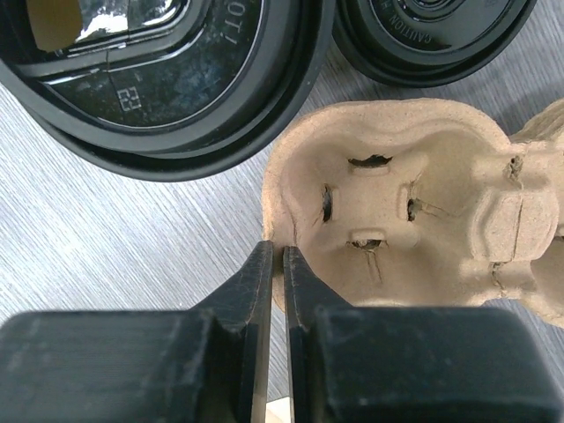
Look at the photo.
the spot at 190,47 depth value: 74 mm.
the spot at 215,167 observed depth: 93 mm.
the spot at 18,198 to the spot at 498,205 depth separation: 76 mm.
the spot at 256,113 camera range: 84 mm.
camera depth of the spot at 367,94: 190 mm.
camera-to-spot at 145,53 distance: 76 mm.
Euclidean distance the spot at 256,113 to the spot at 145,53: 28 mm.
